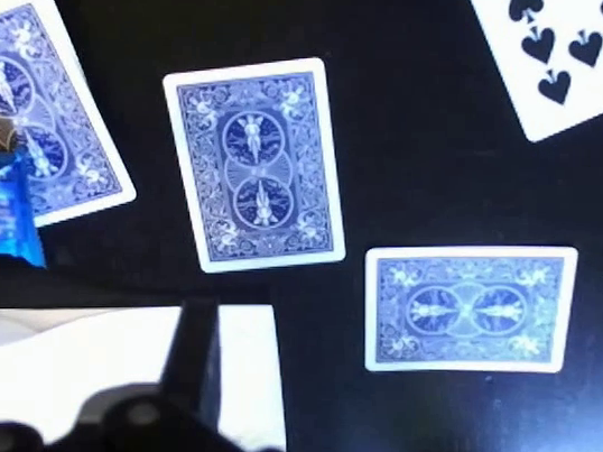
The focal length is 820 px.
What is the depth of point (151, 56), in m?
0.327
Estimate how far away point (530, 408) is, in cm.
39.3
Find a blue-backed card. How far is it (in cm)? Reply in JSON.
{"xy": [467, 304], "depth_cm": 36.9}
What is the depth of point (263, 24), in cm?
31.8
